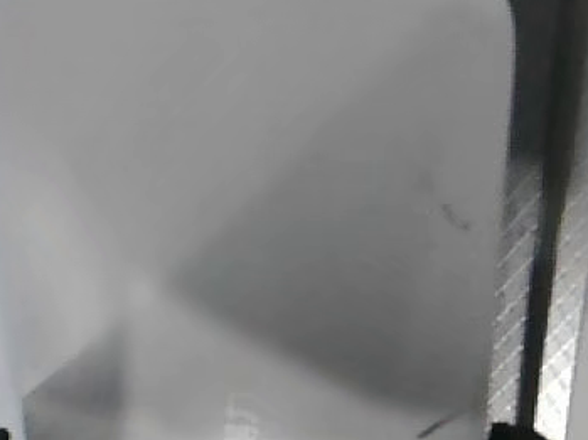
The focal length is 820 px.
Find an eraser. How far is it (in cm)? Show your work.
Pixel: (251, 322)
Opposite edges: (21, 338), (491, 338)
Span in the image = 491 - 21 = 470 px
Physical span ~ 5.8 cm
Distance from the camera = focal length * physical span / span in the image = 820 * 5.8 / 470 = 10.1 cm
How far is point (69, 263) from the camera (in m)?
0.101
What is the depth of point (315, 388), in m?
0.101
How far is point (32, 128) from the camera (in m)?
0.098
